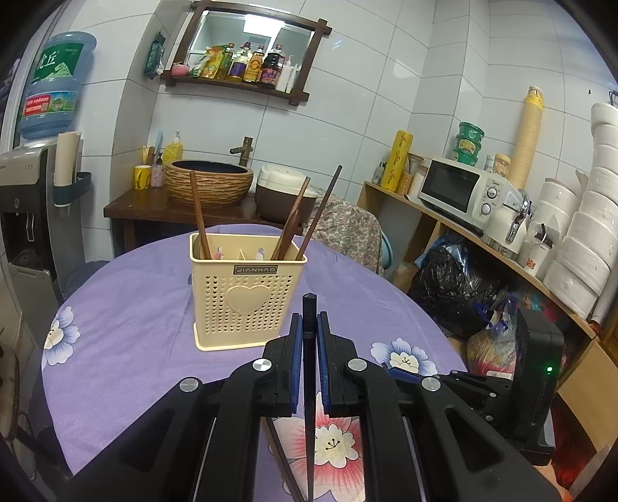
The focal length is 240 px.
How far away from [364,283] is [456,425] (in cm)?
57.1

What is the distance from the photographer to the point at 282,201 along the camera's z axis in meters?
0.805

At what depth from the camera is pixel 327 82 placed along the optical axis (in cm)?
102.9

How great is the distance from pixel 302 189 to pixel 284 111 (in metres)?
0.983

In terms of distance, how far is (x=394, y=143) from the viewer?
115.9 cm

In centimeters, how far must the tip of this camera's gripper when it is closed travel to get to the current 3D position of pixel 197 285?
17.1

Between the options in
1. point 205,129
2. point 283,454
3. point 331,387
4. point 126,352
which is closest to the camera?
point 331,387

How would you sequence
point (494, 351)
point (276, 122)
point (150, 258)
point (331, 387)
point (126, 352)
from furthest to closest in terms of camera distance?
point (276, 122) > point (494, 351) > point (150, 258) > point (126, 352) > point (331, 387)

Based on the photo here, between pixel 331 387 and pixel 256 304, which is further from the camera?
pixel 256 304

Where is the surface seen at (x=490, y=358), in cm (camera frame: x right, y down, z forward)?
(57.2, 31.6, 53.9)

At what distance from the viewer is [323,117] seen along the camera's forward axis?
3.728 ft

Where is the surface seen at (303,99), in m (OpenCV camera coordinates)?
(-0.033, -0.814, 1.016)

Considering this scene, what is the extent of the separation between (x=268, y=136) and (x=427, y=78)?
3.650 ft

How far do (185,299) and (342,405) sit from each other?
0.387 metres

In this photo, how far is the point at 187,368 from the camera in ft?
0.863

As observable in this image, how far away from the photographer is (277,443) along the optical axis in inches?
8.23

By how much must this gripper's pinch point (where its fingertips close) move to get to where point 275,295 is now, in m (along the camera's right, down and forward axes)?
(-0.045, 0.013, 0.172)

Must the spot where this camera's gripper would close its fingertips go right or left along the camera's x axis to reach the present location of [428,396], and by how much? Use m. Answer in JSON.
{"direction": "right", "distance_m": 0.037}

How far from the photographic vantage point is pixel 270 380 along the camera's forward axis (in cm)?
7.3

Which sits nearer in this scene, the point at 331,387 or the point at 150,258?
the point at 331,387

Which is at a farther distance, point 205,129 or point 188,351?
point 205,129

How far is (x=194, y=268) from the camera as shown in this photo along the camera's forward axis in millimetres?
235

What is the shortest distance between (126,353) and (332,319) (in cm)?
36.4

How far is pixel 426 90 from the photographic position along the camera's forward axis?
43.06 inches

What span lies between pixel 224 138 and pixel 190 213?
541 millimetres

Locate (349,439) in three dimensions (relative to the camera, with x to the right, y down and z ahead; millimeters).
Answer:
(50, 227, 233)

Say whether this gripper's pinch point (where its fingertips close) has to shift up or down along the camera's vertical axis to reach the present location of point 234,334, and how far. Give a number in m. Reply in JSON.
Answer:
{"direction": "down", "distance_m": 0.072}
